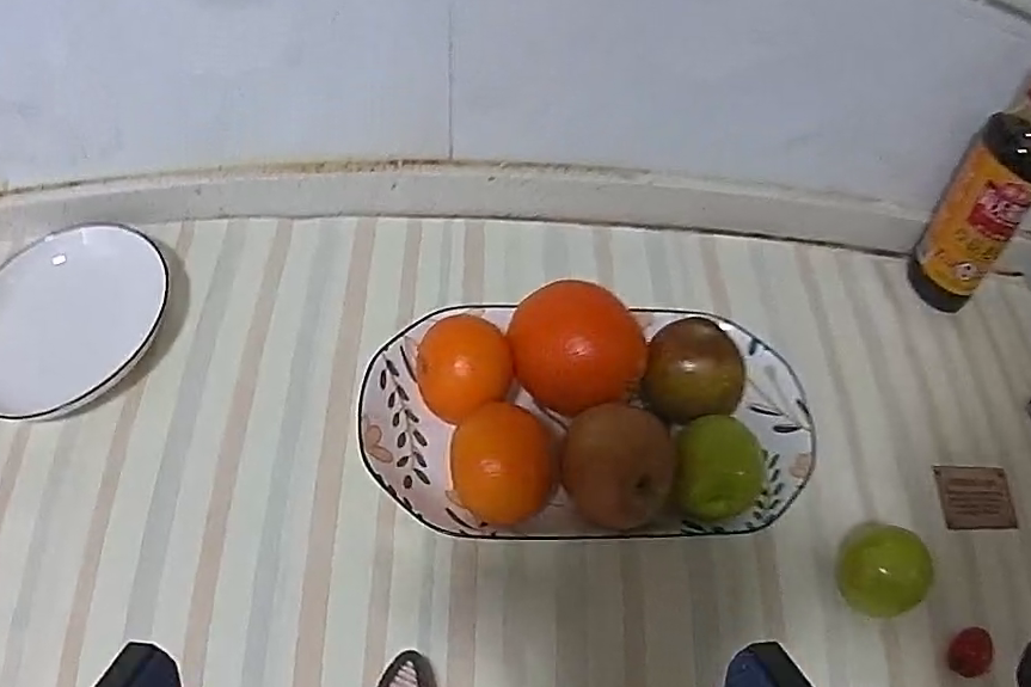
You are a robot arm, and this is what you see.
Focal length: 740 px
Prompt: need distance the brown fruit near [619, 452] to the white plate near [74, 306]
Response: The distance from the brown fruit near [619, 452] to the white plate near [74, 306] is 15.8 inches.

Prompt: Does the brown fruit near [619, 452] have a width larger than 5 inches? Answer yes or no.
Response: no

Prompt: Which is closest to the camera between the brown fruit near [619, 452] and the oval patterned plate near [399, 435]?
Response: Between the brown fruit near [619, 452] and the oval patterned plate near [399, 435], the lens is nearest to the brown fruit.

